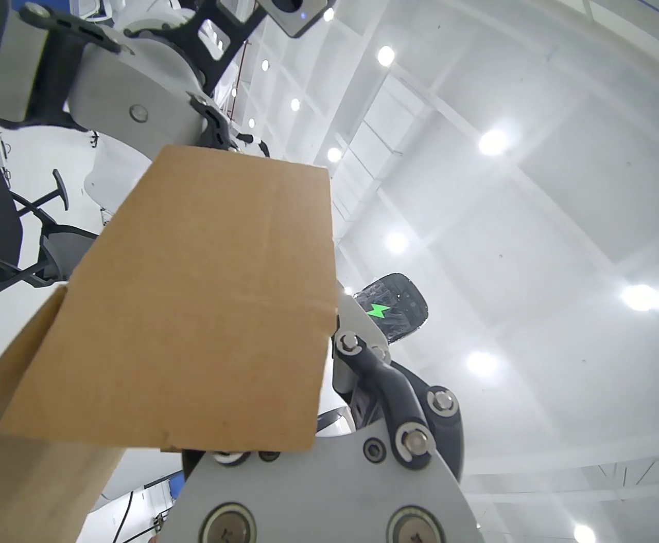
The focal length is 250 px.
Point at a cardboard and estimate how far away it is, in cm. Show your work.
Location: (193, 325)
Edge pixels: (68, 288), (335, 318)
Size in the image = √((335 − 68)² + (318 − 288)²) = 269 px
Real size ≈ 7.5 cm
Depth = focal length × real size ÷ size in the image = 250 × 7.5 ÷ 269 = 7.0 cm
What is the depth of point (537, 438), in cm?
428.5
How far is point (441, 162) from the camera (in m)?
4.867
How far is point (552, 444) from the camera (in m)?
4.096
